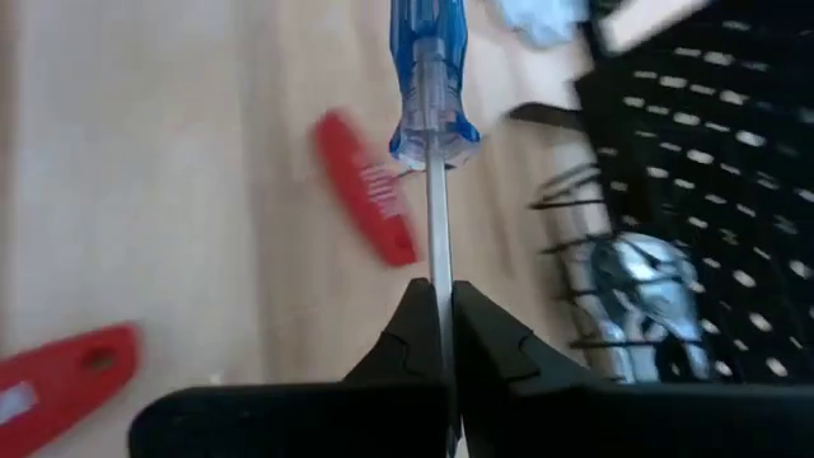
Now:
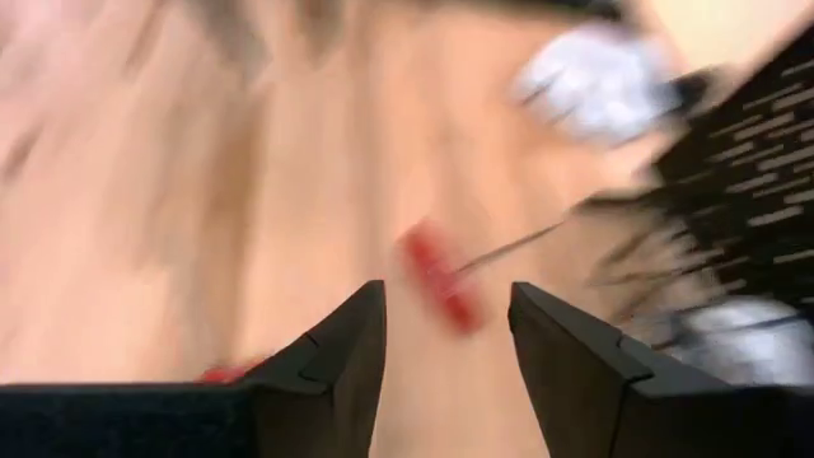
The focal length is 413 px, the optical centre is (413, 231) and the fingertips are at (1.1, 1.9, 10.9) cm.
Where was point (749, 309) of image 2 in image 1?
[639, 244]
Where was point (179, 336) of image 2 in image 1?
out of view
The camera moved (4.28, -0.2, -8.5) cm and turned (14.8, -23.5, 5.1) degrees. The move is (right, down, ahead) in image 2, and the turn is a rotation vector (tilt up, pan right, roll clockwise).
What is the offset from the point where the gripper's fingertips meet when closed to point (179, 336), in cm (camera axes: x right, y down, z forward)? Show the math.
In image 1: out of view, so can't triangulate
Depth ≈ 22.0 cm
Right of the camera ≈ -12.6 cm
Down from the camera ≈ 5.7 cm
Offset = (right, down, depth) - fingertips = (-12.6, 5.7, 22.0) - (1.1, 1.9, 10.9) = (-13.7, 3.8, 11.1) cm
Is that point where the fingertips would close? no
